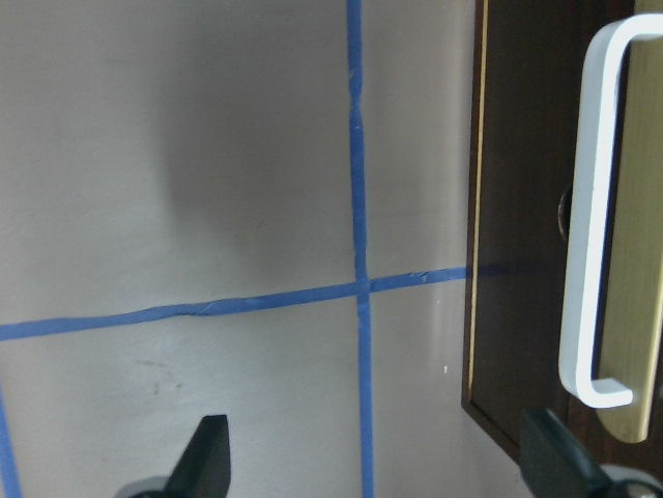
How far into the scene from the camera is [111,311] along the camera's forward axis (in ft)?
1.013

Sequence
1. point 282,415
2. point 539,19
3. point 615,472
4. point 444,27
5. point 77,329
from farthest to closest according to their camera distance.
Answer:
1. point 282,415
2. point 444,27
3. point 77,329
4. point 539,19
5. point 615,472

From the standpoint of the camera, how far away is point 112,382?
0.318m

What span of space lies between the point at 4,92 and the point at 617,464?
0.386m

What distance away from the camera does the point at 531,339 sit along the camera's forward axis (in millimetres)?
299

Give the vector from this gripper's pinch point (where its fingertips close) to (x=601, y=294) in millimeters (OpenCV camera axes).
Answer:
(115, -37, 68)

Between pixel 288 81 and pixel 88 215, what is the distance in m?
0.150

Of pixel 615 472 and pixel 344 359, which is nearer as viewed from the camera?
pixel 615 472

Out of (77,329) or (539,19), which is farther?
(77,329)

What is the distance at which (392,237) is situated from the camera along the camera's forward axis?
350 mm

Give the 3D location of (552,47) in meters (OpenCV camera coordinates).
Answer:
(0.119, -0.111, 0.262)

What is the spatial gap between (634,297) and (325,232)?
18.9 centimetres

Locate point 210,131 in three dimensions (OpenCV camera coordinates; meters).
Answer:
(-0.078, -0.076, 0.304)

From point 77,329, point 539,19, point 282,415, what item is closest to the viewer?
point 539,19

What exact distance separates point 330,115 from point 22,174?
19.1 centimetres

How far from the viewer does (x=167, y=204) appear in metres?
0.305

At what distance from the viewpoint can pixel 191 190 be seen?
30.7 centimetres

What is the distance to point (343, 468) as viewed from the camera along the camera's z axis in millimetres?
377

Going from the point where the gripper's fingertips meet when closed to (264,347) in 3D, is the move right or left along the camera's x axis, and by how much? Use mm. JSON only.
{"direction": "left", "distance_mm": 62}

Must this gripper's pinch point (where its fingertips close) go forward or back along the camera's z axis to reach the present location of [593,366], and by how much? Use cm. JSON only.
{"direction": "forward", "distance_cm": 7.4}

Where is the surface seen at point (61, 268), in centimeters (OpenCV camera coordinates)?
(-16.8, 1.1, 29.6)

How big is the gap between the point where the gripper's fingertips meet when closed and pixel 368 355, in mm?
205

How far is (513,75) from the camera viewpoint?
0.979 ft

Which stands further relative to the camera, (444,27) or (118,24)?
(444,27)

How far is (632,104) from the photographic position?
20.2 cm

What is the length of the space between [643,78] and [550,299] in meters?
0.129

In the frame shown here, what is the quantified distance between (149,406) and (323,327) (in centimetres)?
13.0
